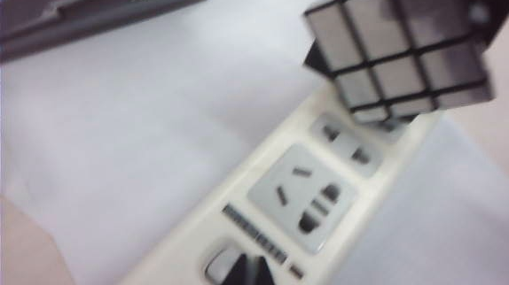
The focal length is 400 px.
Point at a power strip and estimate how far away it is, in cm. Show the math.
Pixel: (296, 204)
Opposite edges: (235, 170), (333, 271)
Size in pixels = √((333 − 235)² + (271 − 170)²) = 141 px
True size ≈ 5.3 cm
Depth = focal length × true size ÷ size in pixels = 400 × 5.3 ÷ 141 = 15.0 cm
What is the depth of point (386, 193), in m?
0.173
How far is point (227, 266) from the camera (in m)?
0.139
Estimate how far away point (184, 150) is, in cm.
19.5
